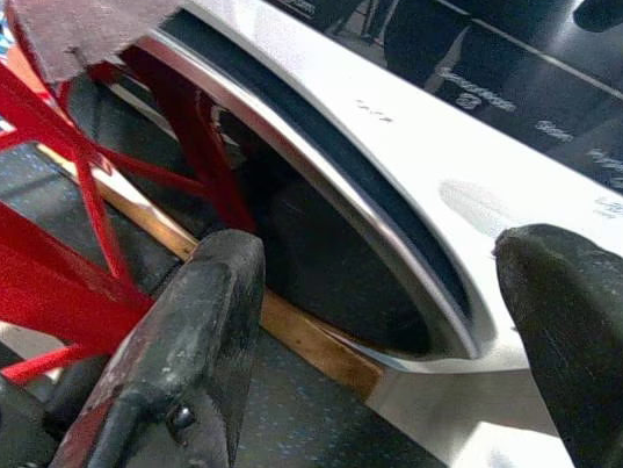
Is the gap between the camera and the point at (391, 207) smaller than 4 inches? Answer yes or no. No
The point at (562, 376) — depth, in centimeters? 7.8 centimeters
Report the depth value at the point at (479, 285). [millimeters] 253 millimeters
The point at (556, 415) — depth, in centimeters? 8.0 centimeters
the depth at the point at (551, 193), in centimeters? 16.9 centimeters
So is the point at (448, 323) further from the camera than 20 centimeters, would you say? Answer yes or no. Yes
